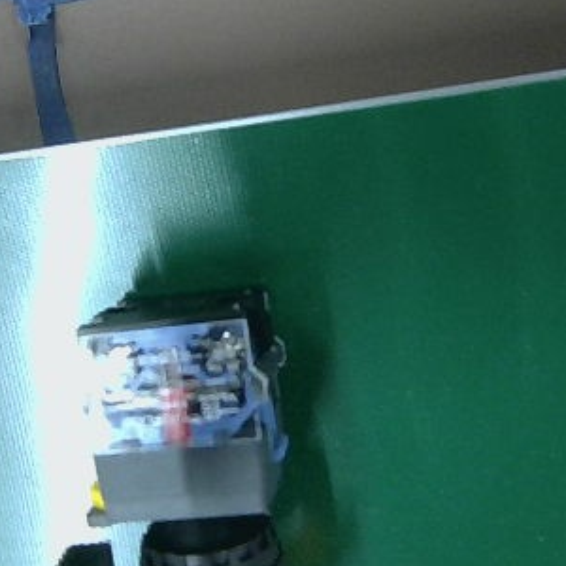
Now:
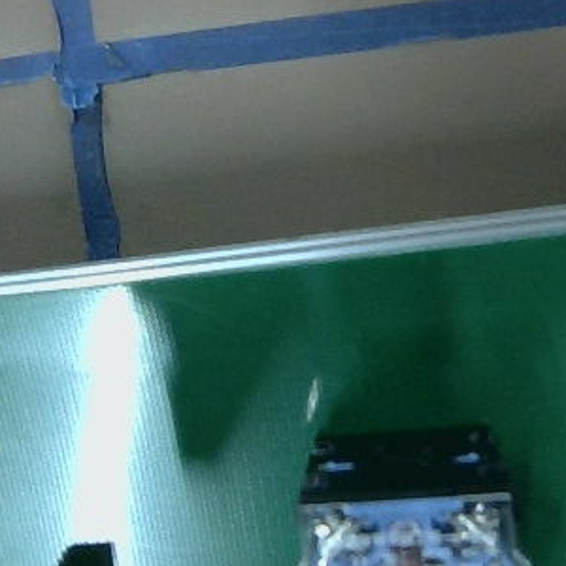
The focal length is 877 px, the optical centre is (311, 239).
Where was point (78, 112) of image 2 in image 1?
[33, 30]
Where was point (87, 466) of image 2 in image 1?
[36, 318]
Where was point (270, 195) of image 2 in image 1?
[208, 102]
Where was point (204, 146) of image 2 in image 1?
[148, 59]
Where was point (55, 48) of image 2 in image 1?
out of view
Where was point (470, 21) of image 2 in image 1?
out of view
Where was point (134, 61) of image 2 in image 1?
out of view
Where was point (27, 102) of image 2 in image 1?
out of view
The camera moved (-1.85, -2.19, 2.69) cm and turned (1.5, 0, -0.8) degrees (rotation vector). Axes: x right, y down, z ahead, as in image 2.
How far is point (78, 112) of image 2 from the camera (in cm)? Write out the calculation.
Same point in image 1: (33, 30)
Lens distortion: small
With the camera's turn undone = (33, 30) rotated by (-1.5, 0, 0.8) degrees = (37, 50)
Shift in y = 50 - 112 = -62 px
Pixels from centre = 50 - 239 = -189 px
Depth = (focal length · move down - pixels from centre · move ahead) / shift = (877 · (-2.19) - (-189) · 2.69) / (-62) = (-1920.63 - (-508.41)) / (-62) = -1412.22 / (-62) = 22.8 cm
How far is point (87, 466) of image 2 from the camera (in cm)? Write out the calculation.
Same point in image 1: (36, 318)
Lens distortion: small
With the camera's turn undone = (36, 318) rotated by (-1.5, 0, 0.8) degrees = (34, 337)
Shift in y = 337 - 466 = -129 px
Pixels from centre = 337 - 239 = 98 px
Depth = (focal length · move down - pixels from centre · move ahead) / shift = (877 · (-2.19) - 98 · 2.69) / (-129) = (-1920.63 - 263.62) / (-129) = -2184.25 / (-129) = 16.9 cm
